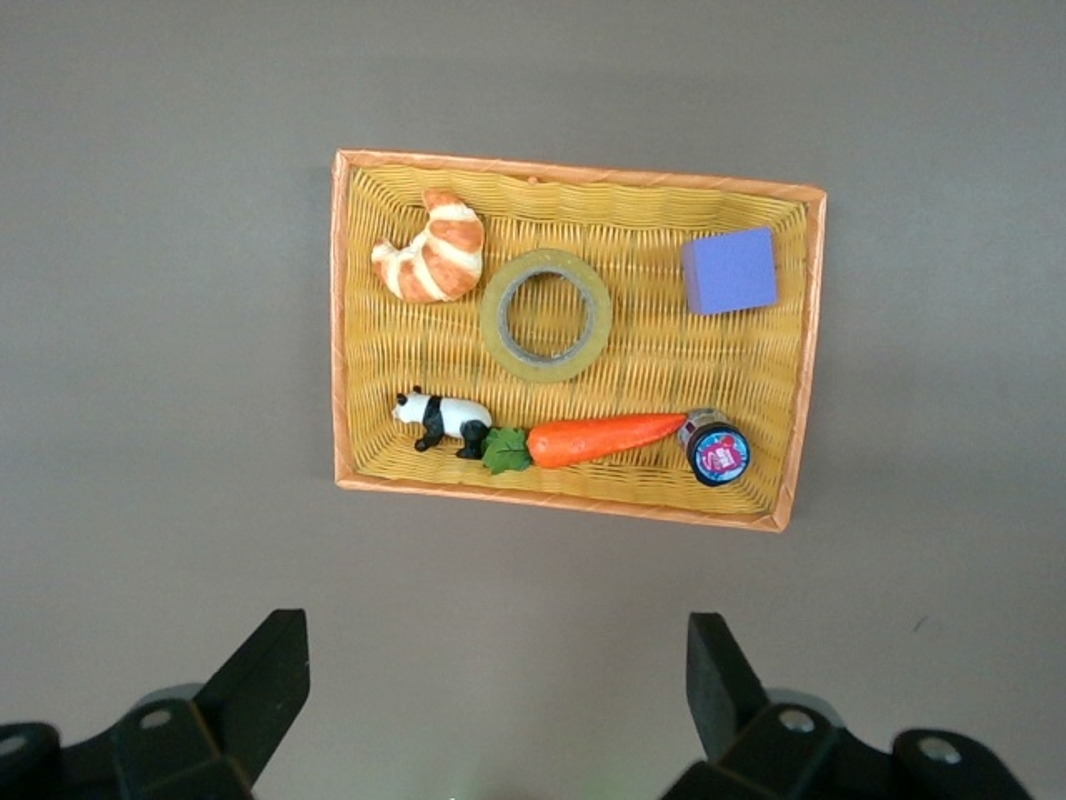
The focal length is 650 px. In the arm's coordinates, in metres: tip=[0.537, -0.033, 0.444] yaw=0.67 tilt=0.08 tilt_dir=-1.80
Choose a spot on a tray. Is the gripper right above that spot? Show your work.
Tray: pixel (567, 174)
Where the gripper would land: (556, 408)
Error right in the picture: about 0.013 m
Error up in the picture: about 0.197 m
Picture right, in the arm's axes = (cos(yaw), sin(yaw)) = (cos(0.67), sin(0.67)) = (0.784, 0.621)
Picture up, in the arm's axes = (-sin(yaw), cos(yaw)) = (-0.621, 0.784)
Move = error right * picture right + error up * picture up = 0.013 * (0.784, 0.621) + 0.197 * (-0.621, 0.784) = (-0.112, 0.163) m
New position = tip + move = (0.537, -0.033) + (-0.112, 0.163) = (0.425, 0.130) m
Distance to move = sqrt((-0.112)^2 + 0.163^2) = 0.198 m
Lined up (within 0.02 m)? 0.198 >= 0.02, so no
